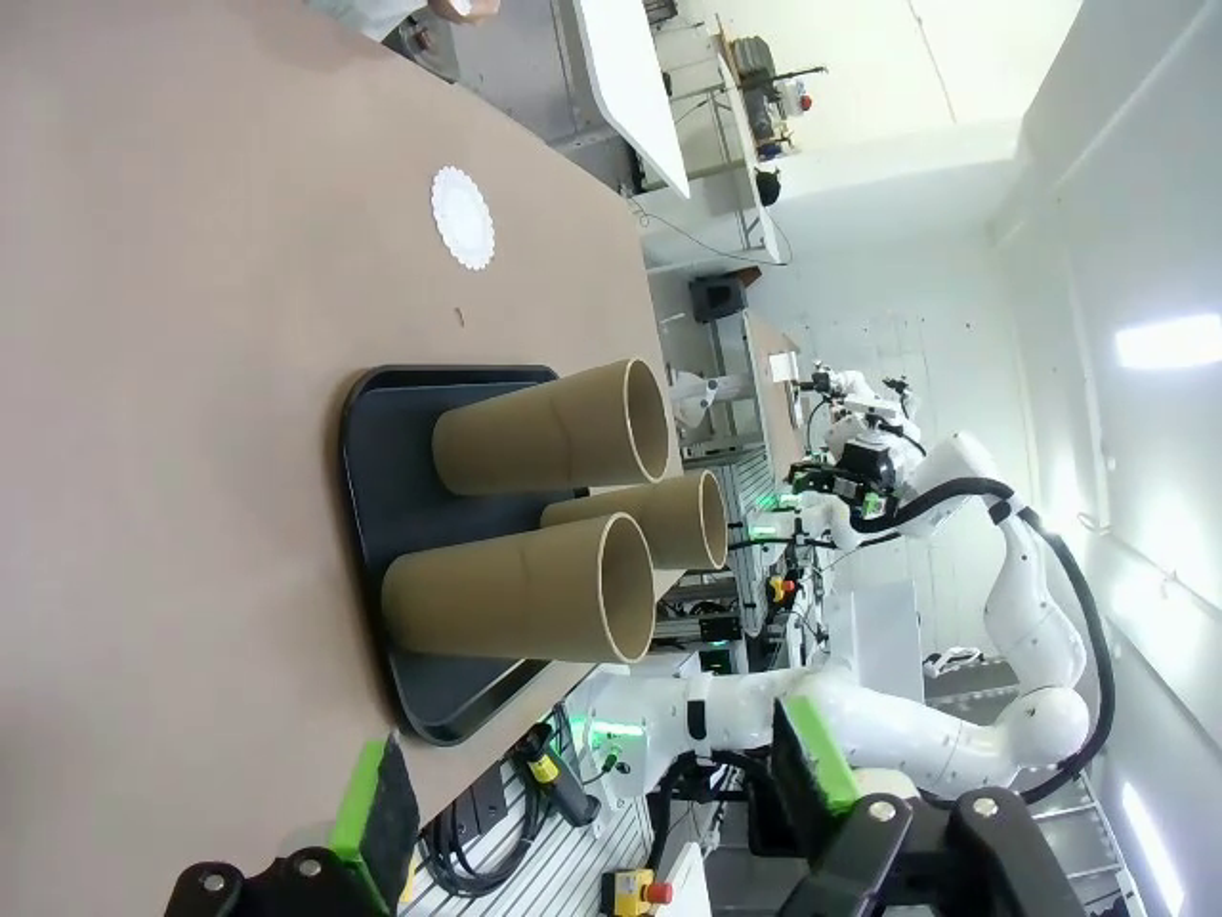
the cup seen at (562,591) width (cm):
7.0
the cup seen at (562,591) real-world length (cm):
16.9
estimated depth of the cup seen at (562,591) (cm):
36.2
